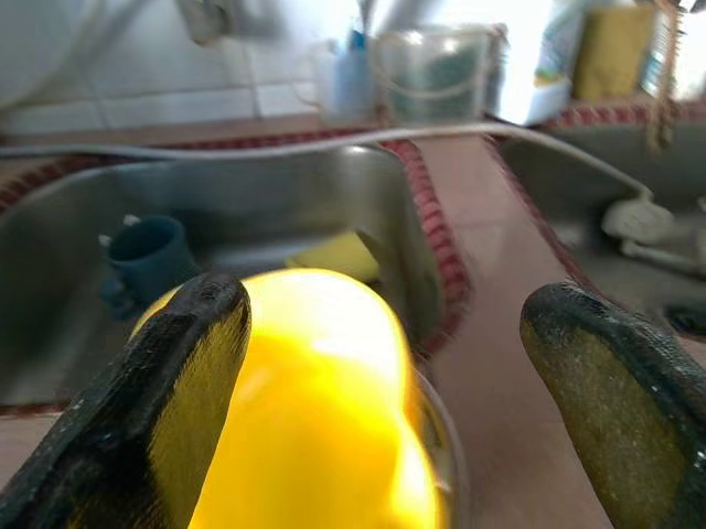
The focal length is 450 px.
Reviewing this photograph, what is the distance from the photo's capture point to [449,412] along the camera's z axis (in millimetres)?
212

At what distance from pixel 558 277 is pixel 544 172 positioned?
262 mm

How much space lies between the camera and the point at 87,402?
6.0cm

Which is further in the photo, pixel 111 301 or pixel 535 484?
pixel 111 301

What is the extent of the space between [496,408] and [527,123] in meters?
0.357

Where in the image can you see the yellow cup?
(314,408)

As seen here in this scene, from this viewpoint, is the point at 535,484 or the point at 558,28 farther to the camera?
the point at 558,28

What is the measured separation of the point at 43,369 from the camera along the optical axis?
43.1 cm

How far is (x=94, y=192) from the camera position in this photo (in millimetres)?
495

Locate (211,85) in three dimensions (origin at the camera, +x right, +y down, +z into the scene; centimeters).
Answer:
(-17.3, -21.1, 53.0)

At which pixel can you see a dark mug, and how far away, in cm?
(149,259), 44.9 cm

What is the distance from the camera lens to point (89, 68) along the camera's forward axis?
512mm

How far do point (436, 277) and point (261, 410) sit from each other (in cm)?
18.5

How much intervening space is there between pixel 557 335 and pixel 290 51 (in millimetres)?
508

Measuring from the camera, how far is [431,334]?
255mm

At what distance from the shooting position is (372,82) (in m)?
0.474

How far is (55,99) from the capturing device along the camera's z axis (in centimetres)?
53.1

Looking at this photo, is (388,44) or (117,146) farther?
(117,146)

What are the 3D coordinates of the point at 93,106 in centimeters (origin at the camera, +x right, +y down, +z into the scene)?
(-32.0, -19.0, 53.9)
